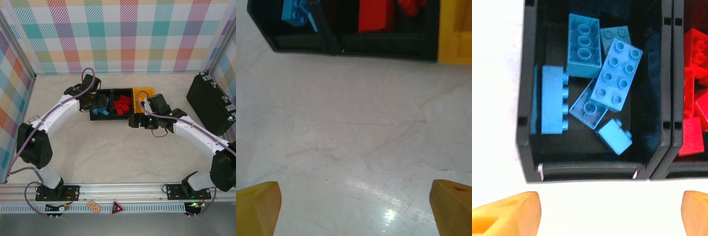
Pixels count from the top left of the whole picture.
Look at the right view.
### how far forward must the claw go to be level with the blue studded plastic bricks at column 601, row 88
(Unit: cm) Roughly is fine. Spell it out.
Twelve centimetres

